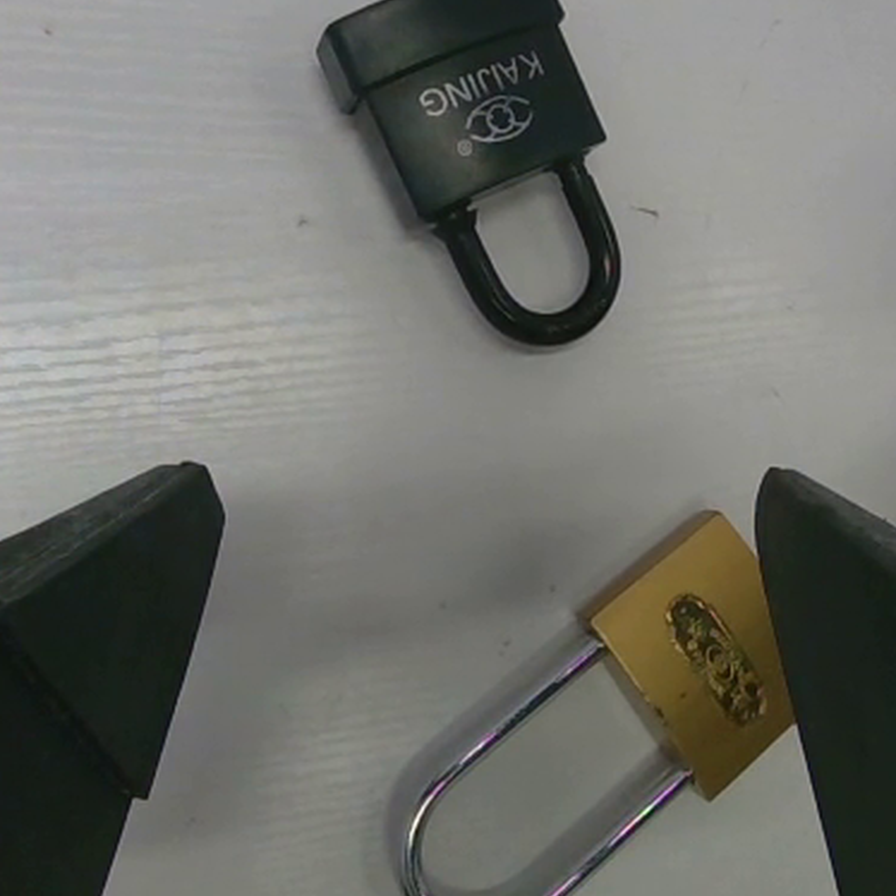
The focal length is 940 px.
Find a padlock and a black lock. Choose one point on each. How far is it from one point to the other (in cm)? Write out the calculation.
Padlock: pixel (683, 626), depth: about 22.8 cm
Black lock: pixel (461, 68), depth: about 21.1 cm
Difference across the image: about 14.0 cm
Depth difference = 22.8 - 21.1 = 1.7 cm
Straight-line distance = sqrt(difference across the image^2 + depth difference^2) = sqrt(14.0^2 + 1.7^2) = 14.1 cm
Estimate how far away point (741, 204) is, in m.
0.26
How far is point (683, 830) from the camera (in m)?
0.24
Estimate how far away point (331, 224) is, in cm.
22.5
